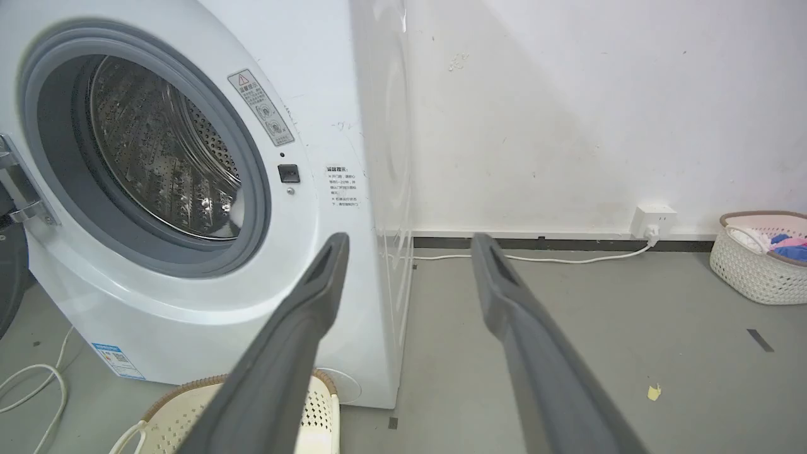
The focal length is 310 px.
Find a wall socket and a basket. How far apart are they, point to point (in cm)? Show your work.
Wall socket: at (651, 213), depth ~ 83.8 cm
Basket: at (735, 262), depth ~ 76.2 cm
Offset across the image ~ 22.0 cm
Depth offset = 83.8 - 76.2 = 7.6 cm
Total distance = sqrt(offset across the image**2 + depth offset**2) = sqrt(22.0**2 + 7.6**2) = 23.3 cm
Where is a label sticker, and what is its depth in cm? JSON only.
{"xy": [242, 79], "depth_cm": 30.7}
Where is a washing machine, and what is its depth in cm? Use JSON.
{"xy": [197, 212], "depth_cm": 63.5}
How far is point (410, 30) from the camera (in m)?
0.719
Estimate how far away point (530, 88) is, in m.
0.746
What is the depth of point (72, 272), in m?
0.471
